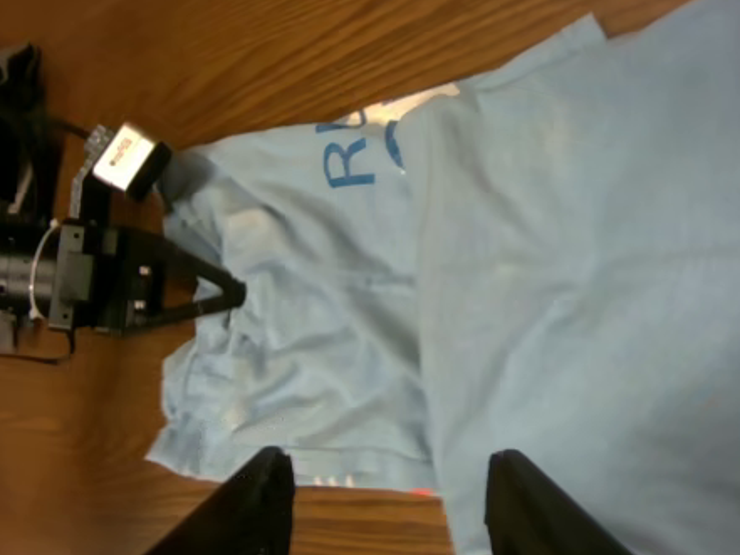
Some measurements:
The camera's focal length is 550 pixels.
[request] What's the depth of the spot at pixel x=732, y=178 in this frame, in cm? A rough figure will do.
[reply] 22 centimeters
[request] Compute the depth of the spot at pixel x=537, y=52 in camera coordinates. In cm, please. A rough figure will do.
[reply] 26 centimeters
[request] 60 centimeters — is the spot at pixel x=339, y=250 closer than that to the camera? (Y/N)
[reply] Y
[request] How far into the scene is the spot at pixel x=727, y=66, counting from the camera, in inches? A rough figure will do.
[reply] 9 inches
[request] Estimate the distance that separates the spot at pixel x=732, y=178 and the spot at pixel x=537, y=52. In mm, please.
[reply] 107 millimeters
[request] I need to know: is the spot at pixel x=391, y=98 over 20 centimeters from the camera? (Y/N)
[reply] Y
